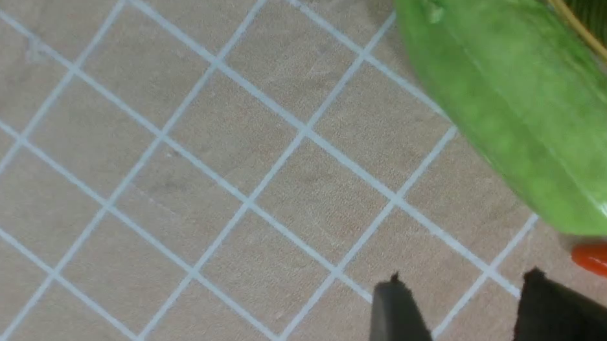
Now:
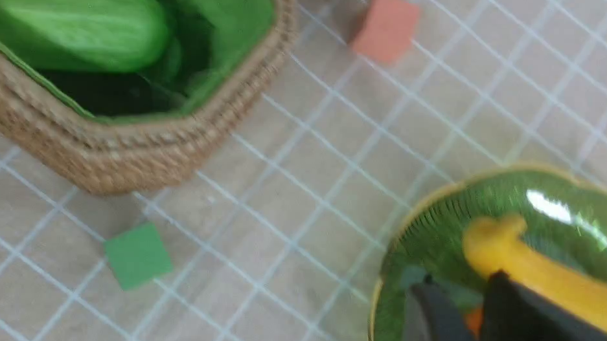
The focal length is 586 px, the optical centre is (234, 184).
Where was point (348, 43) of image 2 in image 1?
out of view
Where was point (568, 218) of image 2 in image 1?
out of view
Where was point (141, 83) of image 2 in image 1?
out of view
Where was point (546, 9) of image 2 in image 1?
out of view
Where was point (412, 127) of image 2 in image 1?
out of view
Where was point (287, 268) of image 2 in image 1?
out of view
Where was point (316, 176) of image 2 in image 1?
out of view
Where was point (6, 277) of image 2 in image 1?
out of view
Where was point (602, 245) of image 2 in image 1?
out of view
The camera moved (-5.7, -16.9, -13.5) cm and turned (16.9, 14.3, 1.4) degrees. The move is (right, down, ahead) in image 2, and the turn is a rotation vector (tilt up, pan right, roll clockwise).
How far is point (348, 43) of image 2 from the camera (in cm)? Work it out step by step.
Match in image 1: out of view, so can't triangulate
Depth by eye ~ 46.9 cm
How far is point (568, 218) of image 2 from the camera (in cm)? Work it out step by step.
Match in image 1: out of view, so can't triangulate
Depth by eye ~ 43.9 cm
